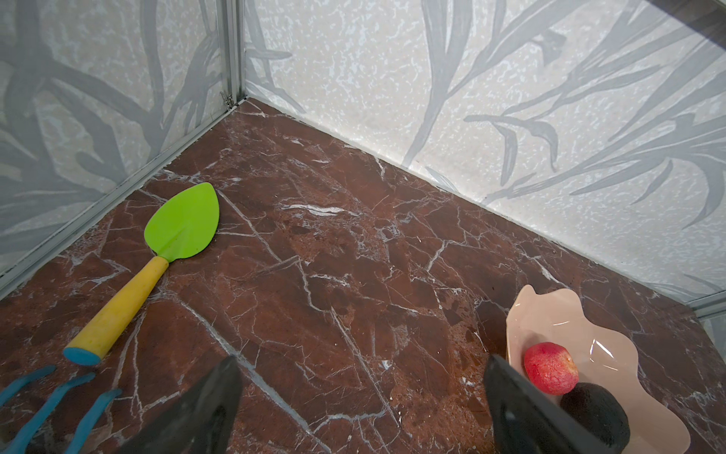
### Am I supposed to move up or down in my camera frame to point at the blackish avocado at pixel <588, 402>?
down

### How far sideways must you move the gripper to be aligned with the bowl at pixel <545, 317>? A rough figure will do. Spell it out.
twenty-nine centimetres to the right

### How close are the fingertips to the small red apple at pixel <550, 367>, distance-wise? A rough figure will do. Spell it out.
thirty-six centimetres

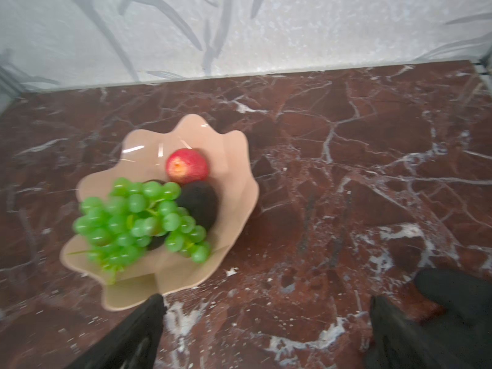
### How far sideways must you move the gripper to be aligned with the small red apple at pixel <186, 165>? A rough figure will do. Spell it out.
ten centimetres to the left

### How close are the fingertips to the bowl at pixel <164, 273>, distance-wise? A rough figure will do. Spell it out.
twenty-one centimetres

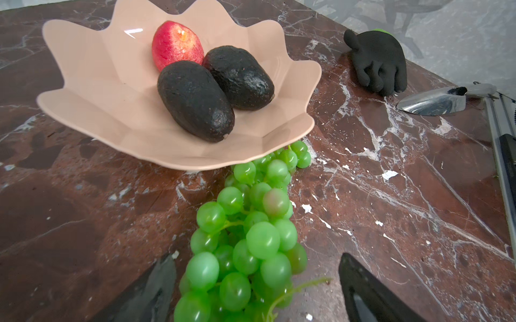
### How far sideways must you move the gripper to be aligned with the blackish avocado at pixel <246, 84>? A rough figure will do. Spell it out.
one centimetre to the left

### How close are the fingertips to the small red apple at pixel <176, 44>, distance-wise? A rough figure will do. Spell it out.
twenty-one centimetres

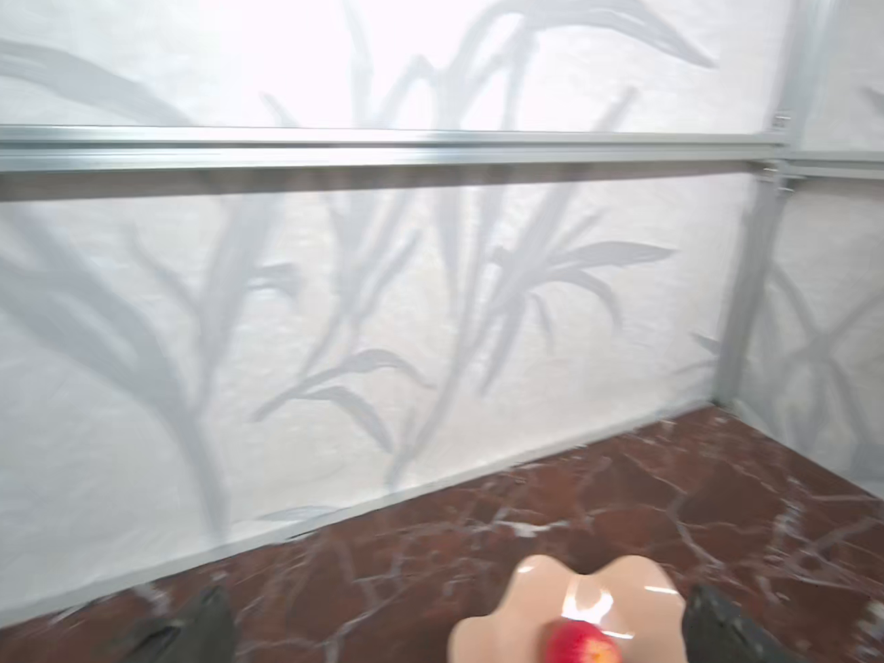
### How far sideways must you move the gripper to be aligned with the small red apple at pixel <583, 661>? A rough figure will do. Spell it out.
nine centimetres to the right

